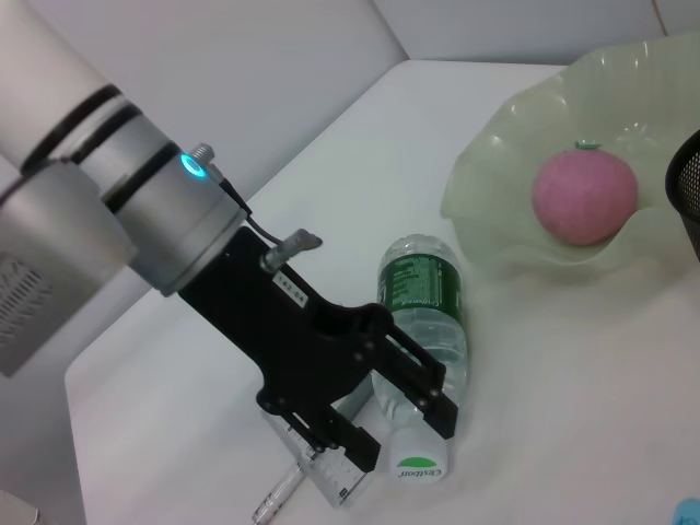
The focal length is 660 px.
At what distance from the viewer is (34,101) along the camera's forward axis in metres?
0.268

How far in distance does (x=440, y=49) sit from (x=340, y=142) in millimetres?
163

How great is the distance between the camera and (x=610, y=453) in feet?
1.099

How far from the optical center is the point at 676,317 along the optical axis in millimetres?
369

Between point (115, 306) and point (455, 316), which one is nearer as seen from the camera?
point (455, 316)

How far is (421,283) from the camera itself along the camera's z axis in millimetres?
428

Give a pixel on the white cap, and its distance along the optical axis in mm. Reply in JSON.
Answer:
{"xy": [422, 470], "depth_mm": 358}

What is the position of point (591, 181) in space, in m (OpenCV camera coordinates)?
(0.143, -0.051, 0.409)

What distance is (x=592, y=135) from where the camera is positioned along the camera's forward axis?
1.656 feet

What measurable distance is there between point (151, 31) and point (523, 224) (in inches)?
20.54

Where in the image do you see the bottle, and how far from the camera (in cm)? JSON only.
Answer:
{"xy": [422, 294], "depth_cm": 42.0}

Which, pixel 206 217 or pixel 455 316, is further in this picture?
pixel 455 316

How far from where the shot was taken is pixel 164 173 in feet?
0.940

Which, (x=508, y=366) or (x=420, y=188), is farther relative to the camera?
(x=420, y=188)

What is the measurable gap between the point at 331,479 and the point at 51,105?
262mm

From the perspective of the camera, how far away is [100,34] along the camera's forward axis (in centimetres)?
74.7

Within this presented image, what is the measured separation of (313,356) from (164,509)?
268 millimetres

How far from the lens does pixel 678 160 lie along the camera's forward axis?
0.992 feet

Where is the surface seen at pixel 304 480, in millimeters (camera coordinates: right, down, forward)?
(-35, 145, 445)
